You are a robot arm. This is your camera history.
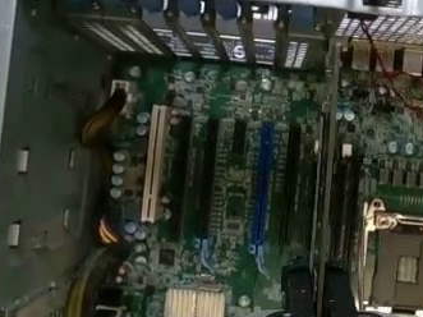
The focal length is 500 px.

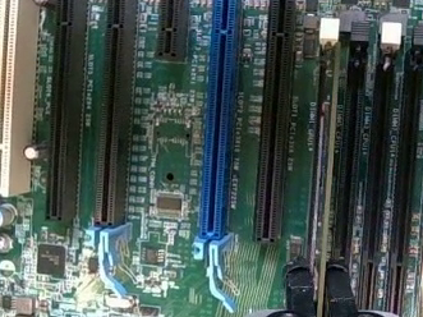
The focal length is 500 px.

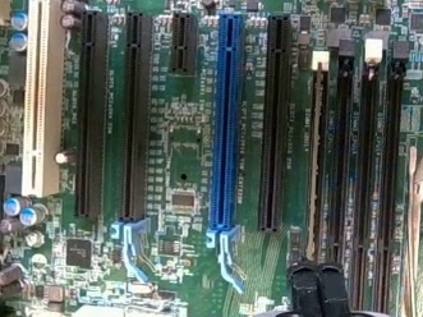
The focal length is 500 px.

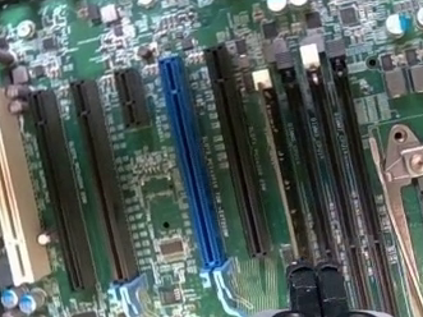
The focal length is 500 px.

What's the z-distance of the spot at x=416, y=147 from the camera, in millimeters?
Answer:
195
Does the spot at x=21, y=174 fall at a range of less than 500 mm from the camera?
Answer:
Yes
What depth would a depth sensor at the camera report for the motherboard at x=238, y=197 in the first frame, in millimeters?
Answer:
383
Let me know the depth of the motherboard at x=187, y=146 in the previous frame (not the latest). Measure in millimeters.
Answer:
223
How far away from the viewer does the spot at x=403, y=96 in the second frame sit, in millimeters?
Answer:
173
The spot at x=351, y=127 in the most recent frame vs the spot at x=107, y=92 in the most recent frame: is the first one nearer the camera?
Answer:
Yes
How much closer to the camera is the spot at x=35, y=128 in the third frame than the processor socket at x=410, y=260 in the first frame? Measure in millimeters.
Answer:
144
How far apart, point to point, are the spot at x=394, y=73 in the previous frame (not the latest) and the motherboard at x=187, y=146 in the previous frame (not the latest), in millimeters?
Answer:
93
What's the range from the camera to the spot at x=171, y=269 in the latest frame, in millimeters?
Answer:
228
